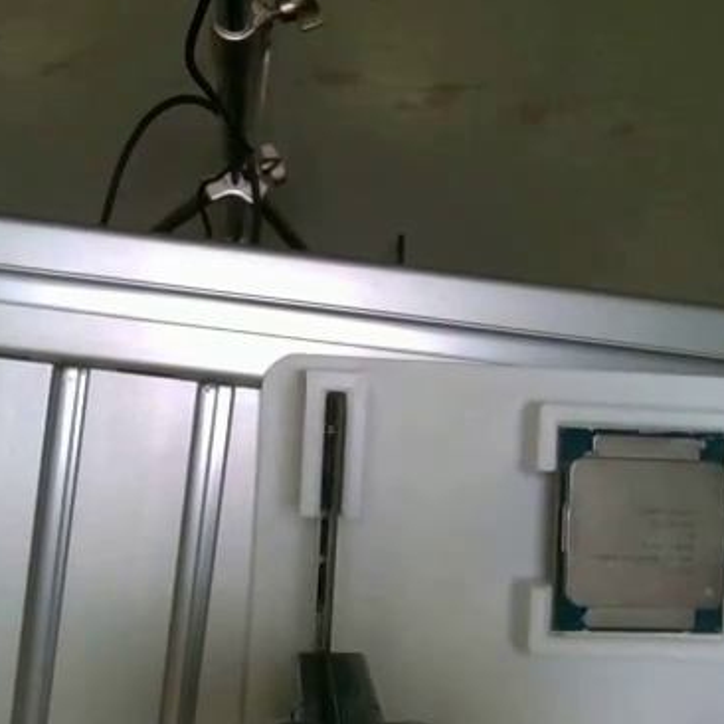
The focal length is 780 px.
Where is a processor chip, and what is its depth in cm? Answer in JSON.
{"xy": [641, 546], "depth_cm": 19.6}
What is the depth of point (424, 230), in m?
1.067
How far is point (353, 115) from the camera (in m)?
1.076
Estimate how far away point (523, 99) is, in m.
1.094
